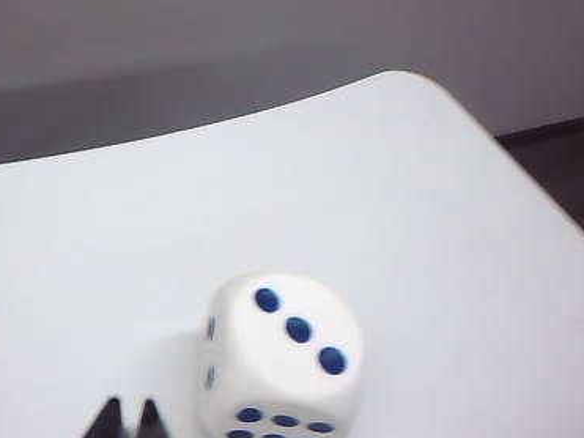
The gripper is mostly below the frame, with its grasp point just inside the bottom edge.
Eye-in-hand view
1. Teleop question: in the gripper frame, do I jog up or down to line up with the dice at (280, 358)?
down
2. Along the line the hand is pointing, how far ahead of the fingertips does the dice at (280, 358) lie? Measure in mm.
218
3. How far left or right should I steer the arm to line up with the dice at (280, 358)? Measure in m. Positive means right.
0.052
